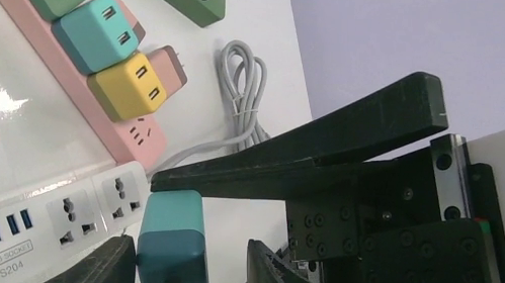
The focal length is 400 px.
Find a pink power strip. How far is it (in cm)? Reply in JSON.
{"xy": [137, 138], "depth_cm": 33.6}
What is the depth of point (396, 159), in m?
0.175
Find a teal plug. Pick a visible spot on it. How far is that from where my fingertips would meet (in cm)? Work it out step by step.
Where the fingertips would meet: at (193, 243), depth ~ 15.0 cm
Teal plug: at (96, 35), depth ~ 26.0 cm
Forward = object depth - fingertip depth = 26.0 - 15.0 = 11.0 cm
Right of the fingertips ~ -6.7 cm
Down from the fingertips ~ -12.5 cm
Straight-line distance = sqrt(forward**2 + right**2 + down**2) = sqrt(11.0**2 + (-6.7)**2 + (-12.5)**2) = 17.9 cm
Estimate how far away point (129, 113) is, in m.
0.299
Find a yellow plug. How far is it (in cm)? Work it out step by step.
Location: (131, 91)
Edge pixels: (101, 104), (157, 77)
Apparent size = sqrt((157 - 101)**2 + (104 - 77)**2) = 62 px
Actual size ~ 4.8 cm
Depth = focal length * actual size / apparent size = 400 * 4.8 / 62 = 31.0 cm
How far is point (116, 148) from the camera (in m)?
0.334
